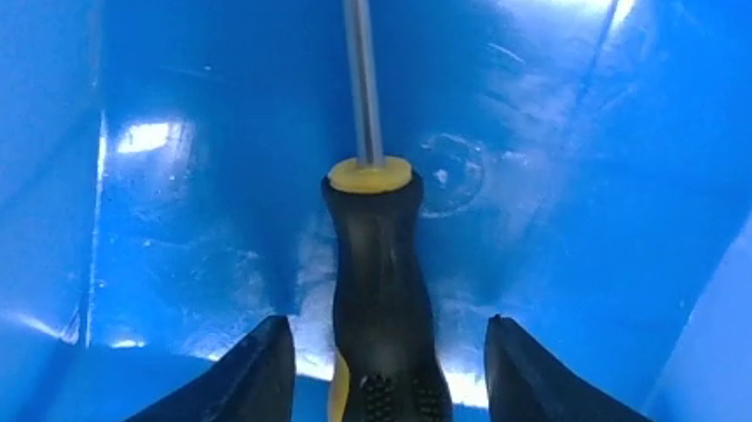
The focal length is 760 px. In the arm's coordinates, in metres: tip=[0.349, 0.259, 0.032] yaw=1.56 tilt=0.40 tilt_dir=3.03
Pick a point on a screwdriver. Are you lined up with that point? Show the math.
Screwdriver: pixel (389, 408)
Spot straight below the gripper: (392, 332)
Error right in the picture ≈ -0.001 m
Error up in the picture ≈ -0.011 m
Picture right, in the arm's axes = (cos(yaw), sin(yaw)) = (cos(1.56), sin(1.56)) = (0.011, 1.000)
Picture up, in the arm's axes = (-sin(yaw), cos(yaw)) = (-1.000, 0.011)
Move = error right × picture right + error up × picture up = -0.001 × (0.011, 1.000) + (-0.011) × (-1.000, 0.011) = (0.011, -0.001) m
Target = tip + move = (0.349, 0.259) + (0.011, -0.001) = (0.360, 0.258) m
Distance to move = √(0.011² + (-0.001)²) = 0.011 m
Lined up (within 0.02 m)? 0.011 < 0.02, so yes
